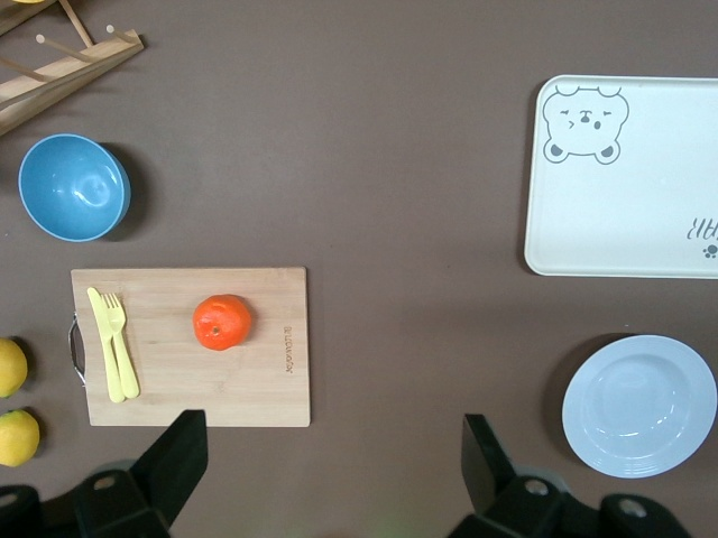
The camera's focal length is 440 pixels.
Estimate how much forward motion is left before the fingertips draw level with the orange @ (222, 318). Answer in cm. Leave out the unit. 40
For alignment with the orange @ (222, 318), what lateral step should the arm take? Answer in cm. left by 17
